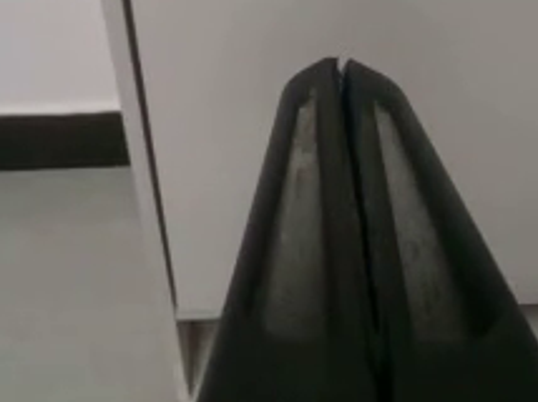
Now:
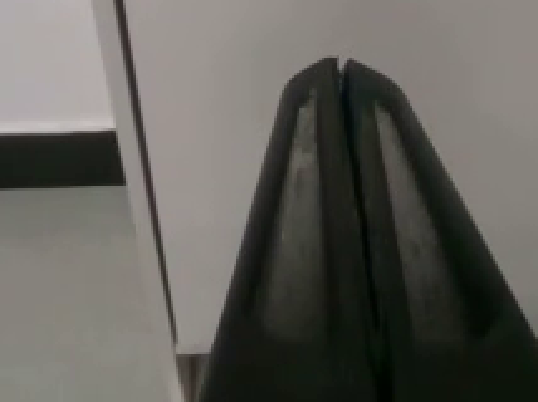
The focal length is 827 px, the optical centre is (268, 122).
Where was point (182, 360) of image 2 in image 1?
[183, 328]
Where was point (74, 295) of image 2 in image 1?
[77, 271]
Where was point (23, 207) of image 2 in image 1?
[27, 187]
